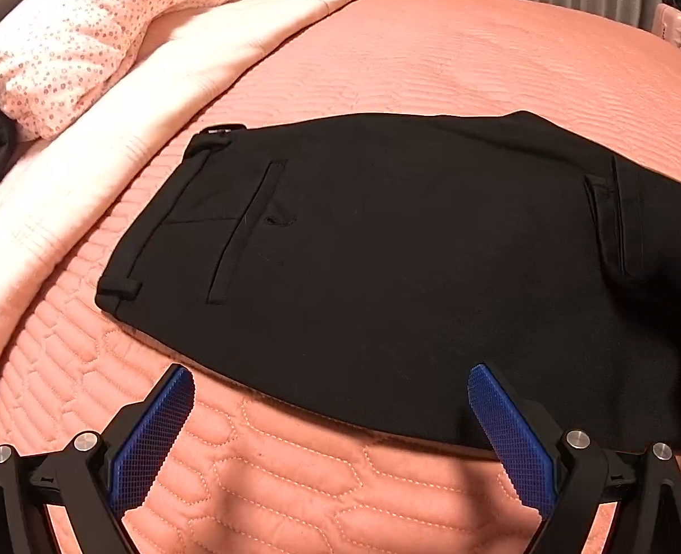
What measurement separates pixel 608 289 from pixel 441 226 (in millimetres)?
110

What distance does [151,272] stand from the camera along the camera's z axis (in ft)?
0.697

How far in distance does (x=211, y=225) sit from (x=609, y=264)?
26.4cm

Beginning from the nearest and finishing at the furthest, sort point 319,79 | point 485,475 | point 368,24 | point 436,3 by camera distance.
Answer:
point 485,475
point 319,79
point 368,24
point 436,3

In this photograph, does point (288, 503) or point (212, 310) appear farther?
point (212, 310)

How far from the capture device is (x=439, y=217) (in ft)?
0.655

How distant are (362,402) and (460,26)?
70.0 centimetres

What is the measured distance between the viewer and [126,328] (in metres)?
0.217

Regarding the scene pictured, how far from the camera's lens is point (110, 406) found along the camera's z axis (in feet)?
0.600

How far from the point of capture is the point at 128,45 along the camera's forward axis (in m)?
0.484

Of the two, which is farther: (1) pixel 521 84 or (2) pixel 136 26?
(2) pixel 136 26

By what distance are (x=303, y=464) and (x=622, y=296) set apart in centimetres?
20.0

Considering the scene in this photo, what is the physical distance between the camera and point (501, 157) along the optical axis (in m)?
0.228

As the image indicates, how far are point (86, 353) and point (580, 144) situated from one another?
1.427 feet

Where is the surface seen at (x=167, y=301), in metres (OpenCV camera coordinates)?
(-0.107, 0.016, 0.197)

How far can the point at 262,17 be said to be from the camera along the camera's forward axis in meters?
0.561

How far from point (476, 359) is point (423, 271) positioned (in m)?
0.054

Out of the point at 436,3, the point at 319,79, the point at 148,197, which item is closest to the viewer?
the point at 148,197

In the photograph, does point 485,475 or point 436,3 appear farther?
point 436,3

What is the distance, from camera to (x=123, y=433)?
0.070 m

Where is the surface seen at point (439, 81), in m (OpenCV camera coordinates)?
(0.126, -0.245, 0.376)

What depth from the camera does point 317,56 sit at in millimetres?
474

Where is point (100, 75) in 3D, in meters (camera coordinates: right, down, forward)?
(-0.426, -0.356, 0.430)
